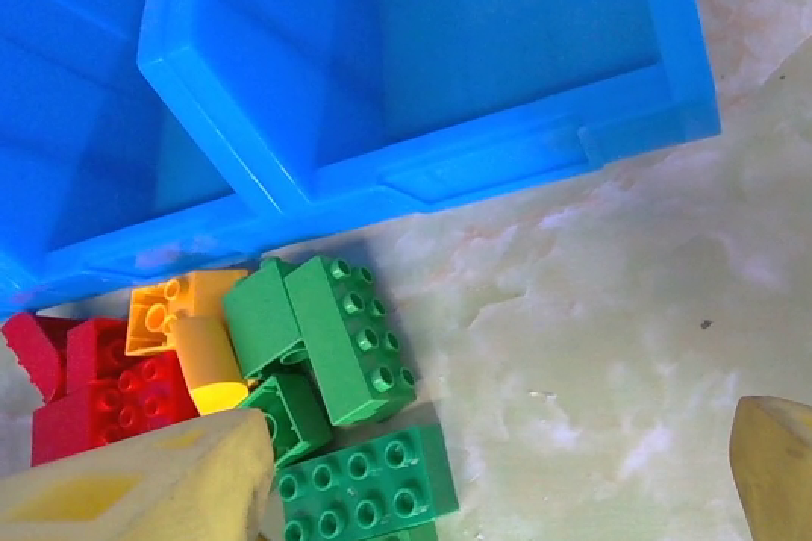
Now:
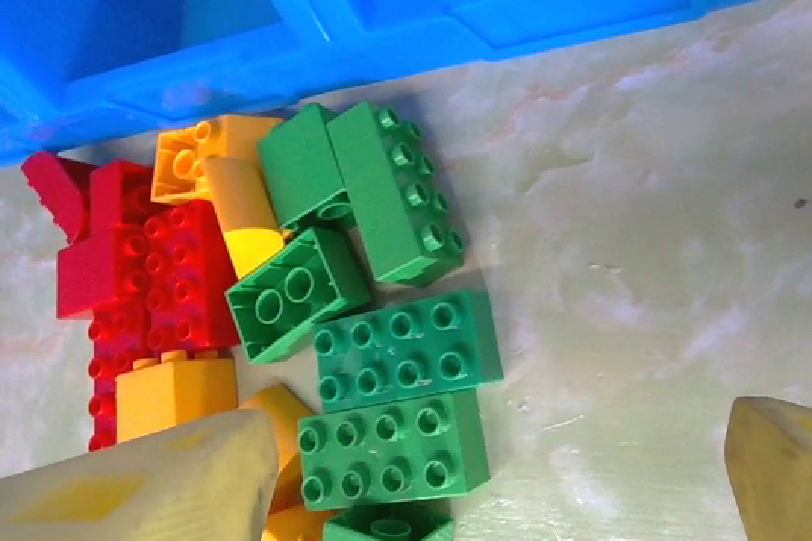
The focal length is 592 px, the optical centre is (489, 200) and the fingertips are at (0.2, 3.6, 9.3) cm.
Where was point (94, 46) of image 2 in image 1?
[73, 218]
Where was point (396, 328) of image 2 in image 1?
[353, 468]
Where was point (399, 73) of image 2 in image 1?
[348, 227]
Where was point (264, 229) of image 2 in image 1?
[228, 383]
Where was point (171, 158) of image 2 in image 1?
[145, 312]
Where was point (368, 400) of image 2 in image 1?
out of view
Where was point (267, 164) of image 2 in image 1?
[232, 317]
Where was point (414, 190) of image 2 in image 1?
[364, 336]
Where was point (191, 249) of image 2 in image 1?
[163, 400]
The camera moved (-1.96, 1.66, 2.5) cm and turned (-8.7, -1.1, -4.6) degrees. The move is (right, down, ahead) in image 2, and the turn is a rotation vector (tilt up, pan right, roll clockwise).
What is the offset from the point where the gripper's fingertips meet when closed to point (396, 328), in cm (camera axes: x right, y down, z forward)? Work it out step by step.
Same point in image 1: (353, 468)
Lens distortion: small
Corrected for the turn = (353, 468) rotated by (8.7, 1.1, 4.6) degrees = (355, 355)
Shift in x = 355 - 396 = -41 px
Pixels from centre = 355 - 489 = -134 px
Depth = (focal length * move right - pixels from centre * move ahead) / shift = (592 * (-1.96) - (-134) * 2.5) / (-41) = (-1160.32 - (-335)) / (-41) = -825.32 / (-41) = 20.1 cm
Right of the camera = (x - centre x) * depth / focal length = (396 - 489) * 20.1 / 592 = -3.2 cm
Down from the camera = (y - centre y) * depth / focal length = (328 - 200) * 20.1 / 592 = 4.3 cm
Offset = (right, down, depth) - fingertips = (-3.2, 4.3, 20.1) - (0.2, 3.6, 9.3) = (-3.4, 0.7, 10.8) cm
Between the fingers? no
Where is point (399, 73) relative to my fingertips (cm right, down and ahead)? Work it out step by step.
Same point in image 1: (348, 227)
Lens distortion: small
Corrected for the turn = (348, 227) rotated by (8.7, 1.1, 4.6) degrees = (361, 126)
Shift in y = 126 - 73 = 53 px
Pixels from centre = 126 - 200 = -74 px
Depth = (focal length * move down - pixels from centre * move ahead) / shift = (592 * 1.66 - (-74) * 2.5) / 53 = (982.72 - (-185)) / 53 = 1167.72 / 53 = 22.0 cm
Right of the camera = (x - centre x) * depth / focal length = (399 - 489) * 22.0 / 592 = -3.3 cm
Down from the camera = (y - centre y) * depth / focal length = (73 - 200) * 22.0 / 592 = -4.7 cm
Offset = (right, down, depth) - fingertips = (-3.3, -4.7, 22.0) - (0.2, 3.6, 9.3) = (-3.5, -8.3, 12.7) cm
Between the fingers? no
